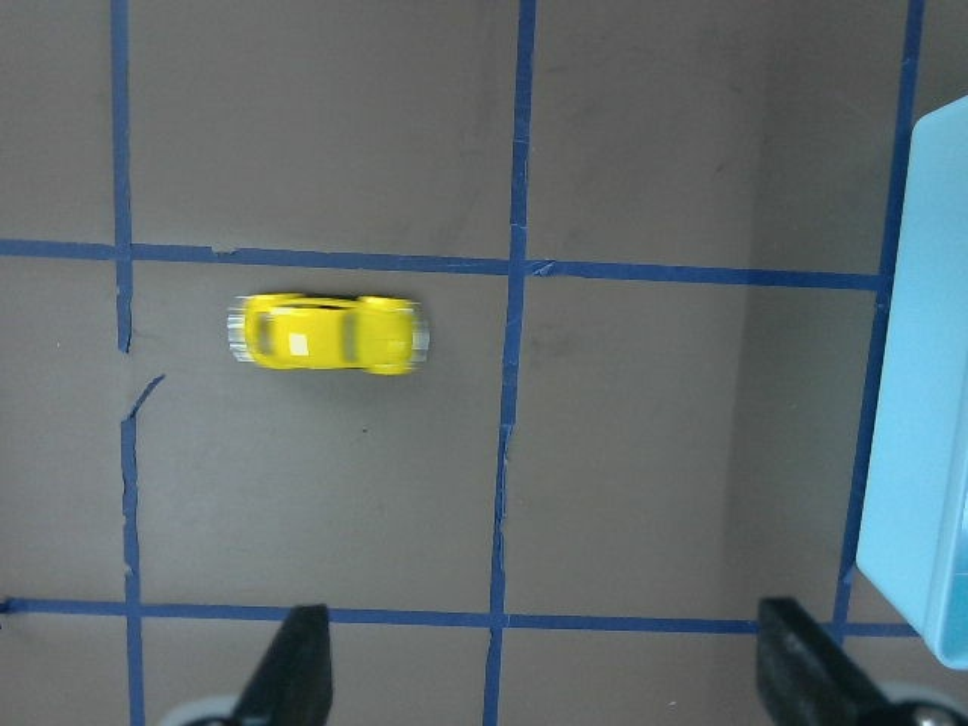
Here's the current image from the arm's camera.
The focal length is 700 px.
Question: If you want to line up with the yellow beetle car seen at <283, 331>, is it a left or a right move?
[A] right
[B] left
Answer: B

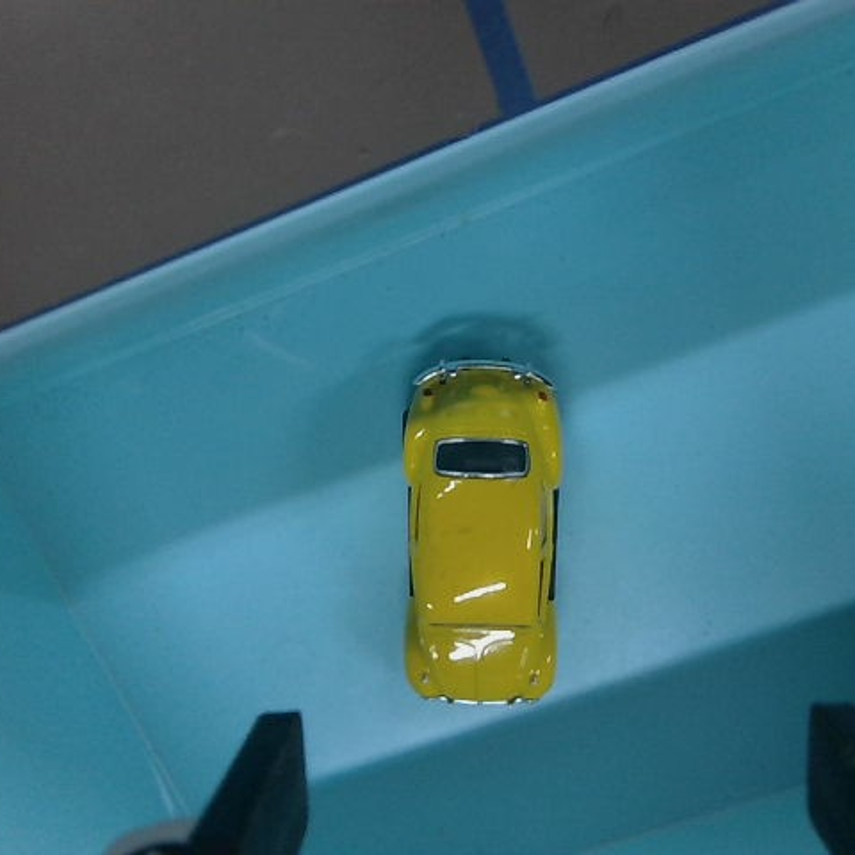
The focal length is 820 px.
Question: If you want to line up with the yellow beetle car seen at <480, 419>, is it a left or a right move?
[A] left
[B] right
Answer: A

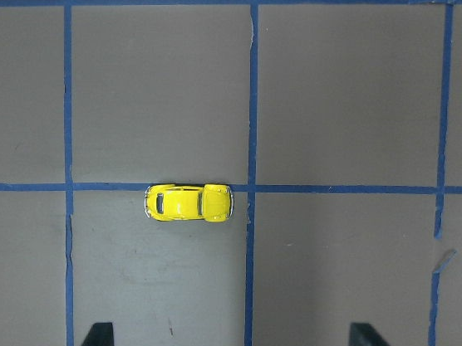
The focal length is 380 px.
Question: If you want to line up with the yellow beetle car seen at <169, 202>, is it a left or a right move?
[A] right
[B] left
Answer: B

